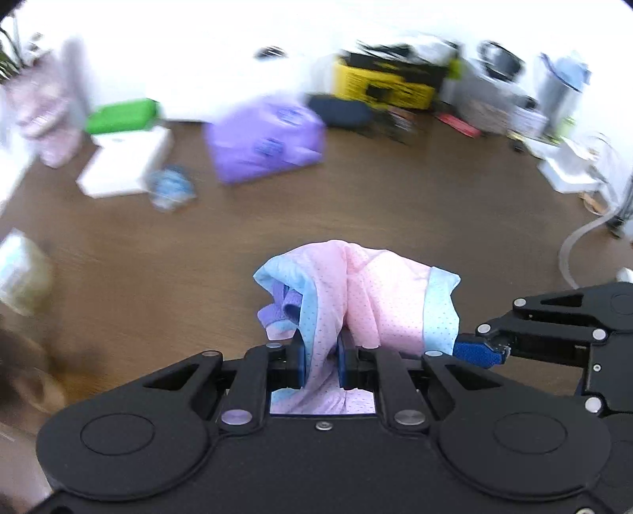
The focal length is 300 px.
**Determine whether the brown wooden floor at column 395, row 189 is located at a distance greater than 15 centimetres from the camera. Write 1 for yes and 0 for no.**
1

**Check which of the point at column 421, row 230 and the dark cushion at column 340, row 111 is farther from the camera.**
The dark cushion at column 340, row 111.

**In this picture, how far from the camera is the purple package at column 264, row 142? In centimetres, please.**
Close to 30.5 centimetres.

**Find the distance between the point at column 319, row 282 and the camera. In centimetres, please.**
It's about 12.6 centimetres away.

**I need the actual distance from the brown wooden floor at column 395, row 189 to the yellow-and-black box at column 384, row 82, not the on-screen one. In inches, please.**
Approximately 8.2 inches.

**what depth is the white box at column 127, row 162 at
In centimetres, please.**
It's about 32.7 centimetres away.

